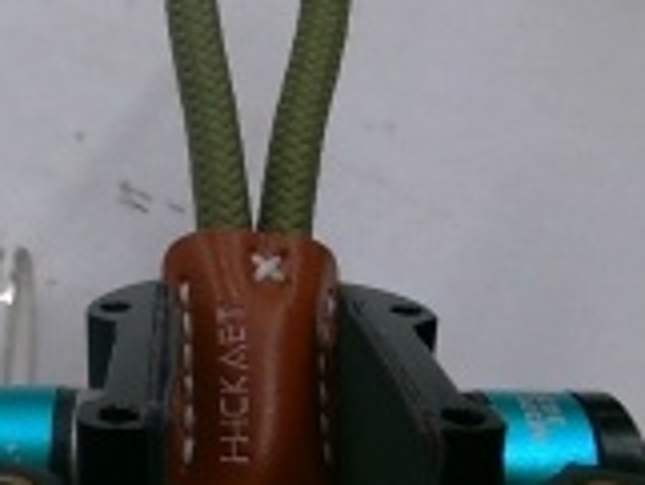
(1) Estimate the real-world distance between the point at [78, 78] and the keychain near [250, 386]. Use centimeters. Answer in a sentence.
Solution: My estimate is 13.6 centimeters.
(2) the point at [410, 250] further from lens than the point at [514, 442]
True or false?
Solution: True.
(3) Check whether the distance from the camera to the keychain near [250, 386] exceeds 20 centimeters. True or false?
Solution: False.
